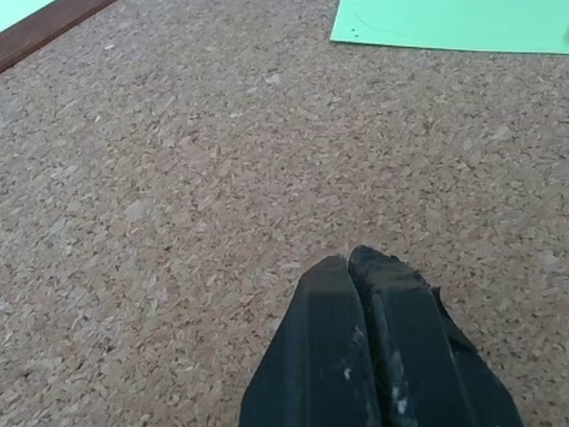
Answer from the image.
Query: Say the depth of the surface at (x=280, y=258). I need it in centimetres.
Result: Somewhere near 11.4 cm.
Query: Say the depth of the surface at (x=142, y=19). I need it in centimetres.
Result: Somewhere near 18.7 cm.
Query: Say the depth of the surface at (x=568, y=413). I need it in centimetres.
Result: Somewhere near 8.5 cm.
